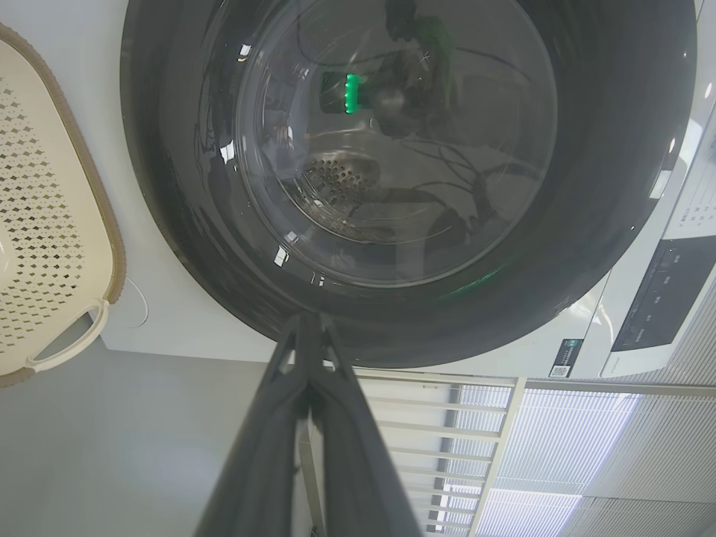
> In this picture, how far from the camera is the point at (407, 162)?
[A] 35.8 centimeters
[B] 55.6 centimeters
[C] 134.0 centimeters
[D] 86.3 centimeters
[A]
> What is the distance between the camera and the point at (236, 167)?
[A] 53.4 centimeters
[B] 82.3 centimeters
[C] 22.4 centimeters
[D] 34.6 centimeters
[D]
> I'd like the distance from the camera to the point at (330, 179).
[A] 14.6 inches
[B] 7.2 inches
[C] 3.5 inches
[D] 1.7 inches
[A]
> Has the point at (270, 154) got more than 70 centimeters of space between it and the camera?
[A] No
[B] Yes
[A]
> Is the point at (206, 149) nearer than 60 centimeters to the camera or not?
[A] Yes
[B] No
[A]
